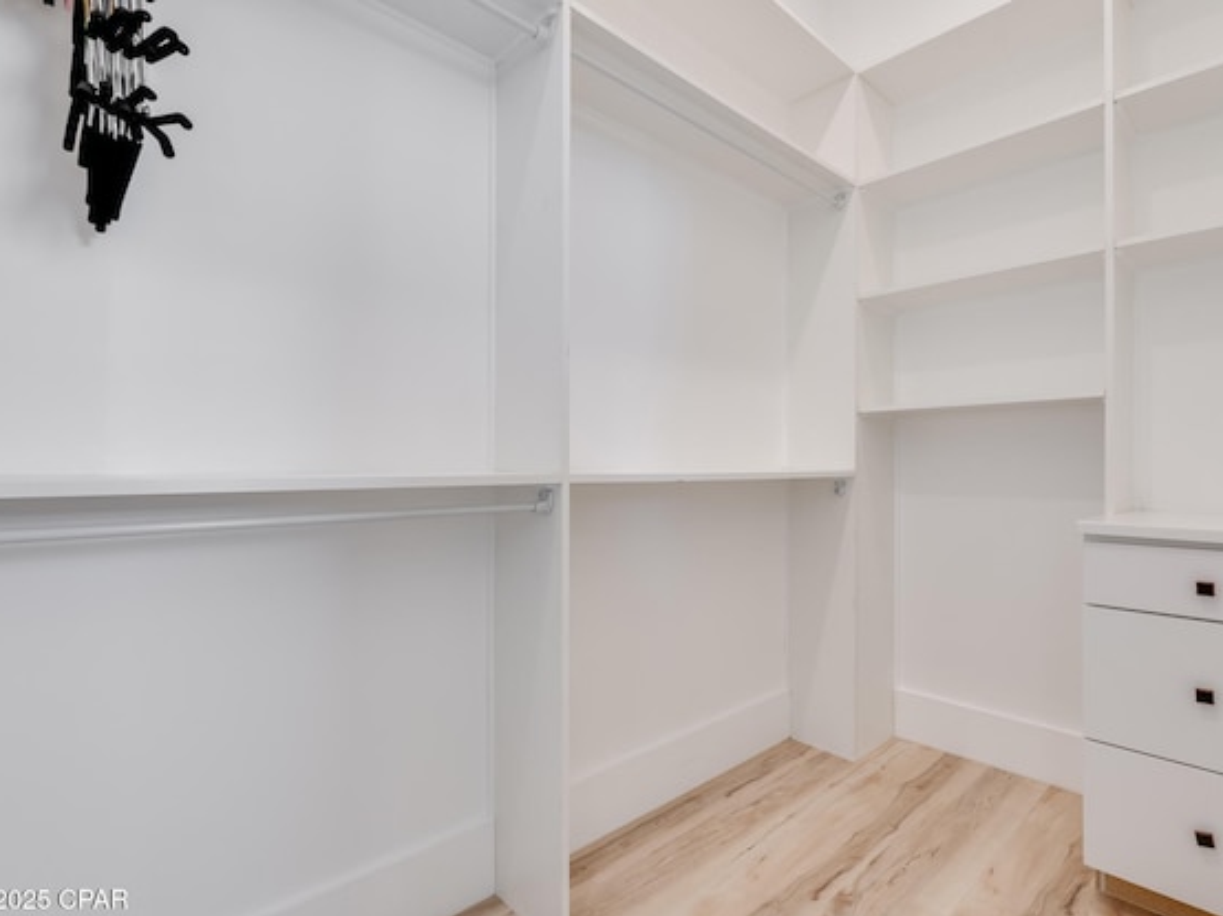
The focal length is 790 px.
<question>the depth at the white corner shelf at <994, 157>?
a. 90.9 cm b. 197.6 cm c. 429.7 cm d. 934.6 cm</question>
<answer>b</answer>
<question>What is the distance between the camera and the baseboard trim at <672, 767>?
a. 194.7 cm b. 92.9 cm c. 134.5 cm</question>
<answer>a</answer>
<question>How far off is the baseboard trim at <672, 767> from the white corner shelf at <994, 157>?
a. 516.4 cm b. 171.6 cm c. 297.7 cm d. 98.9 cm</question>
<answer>b</answer>
